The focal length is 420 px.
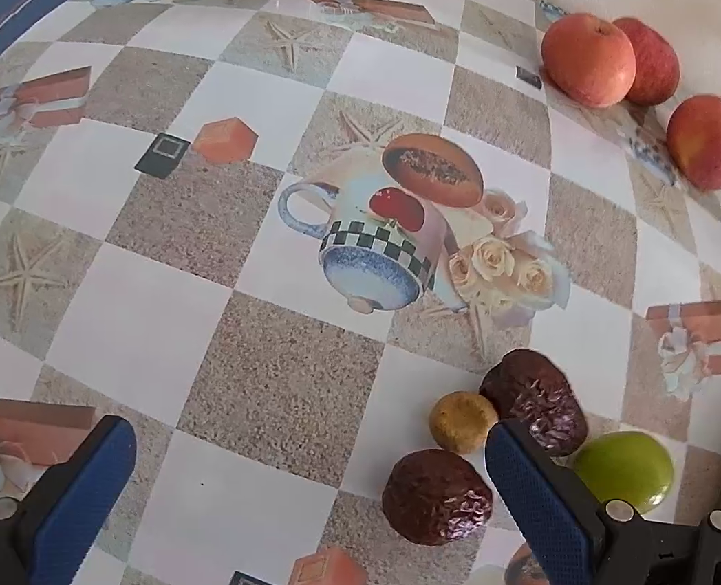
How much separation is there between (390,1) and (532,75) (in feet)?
0.39

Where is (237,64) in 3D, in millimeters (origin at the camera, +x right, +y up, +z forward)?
(-67, 131, 209)

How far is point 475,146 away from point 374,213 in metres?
0.07

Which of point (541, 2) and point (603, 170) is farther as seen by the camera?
point (541, 2)

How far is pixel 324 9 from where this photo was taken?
0.797 feet

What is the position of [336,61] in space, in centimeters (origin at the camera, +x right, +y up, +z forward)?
(-1.1, 13.6, 22.2)

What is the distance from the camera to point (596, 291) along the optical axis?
20.1cm

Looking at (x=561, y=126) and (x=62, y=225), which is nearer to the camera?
(x=62, y=225)

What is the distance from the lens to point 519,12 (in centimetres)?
29.9

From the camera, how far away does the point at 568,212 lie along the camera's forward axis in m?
0.21

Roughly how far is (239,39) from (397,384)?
0.22 metres

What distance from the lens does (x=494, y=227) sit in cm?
20.1

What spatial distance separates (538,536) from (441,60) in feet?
0.84

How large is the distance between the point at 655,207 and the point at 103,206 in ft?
1.07

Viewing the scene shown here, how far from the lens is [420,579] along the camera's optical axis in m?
0.14

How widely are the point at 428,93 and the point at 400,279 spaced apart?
11.8 cm

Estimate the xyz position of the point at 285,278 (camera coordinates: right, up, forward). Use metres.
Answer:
(-0.031, 0.006, 0.174)

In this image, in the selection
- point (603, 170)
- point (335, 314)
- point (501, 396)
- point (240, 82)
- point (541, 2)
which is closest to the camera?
point (501, 396)

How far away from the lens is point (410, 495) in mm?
126

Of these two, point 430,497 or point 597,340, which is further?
point 597,340

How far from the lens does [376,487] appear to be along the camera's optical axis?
15.1 centimetres

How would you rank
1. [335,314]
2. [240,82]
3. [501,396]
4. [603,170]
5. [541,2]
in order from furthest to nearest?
[541,2]
[603,170]
[240,82]
[335,314]
[501,396]

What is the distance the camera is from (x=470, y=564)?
146 mm
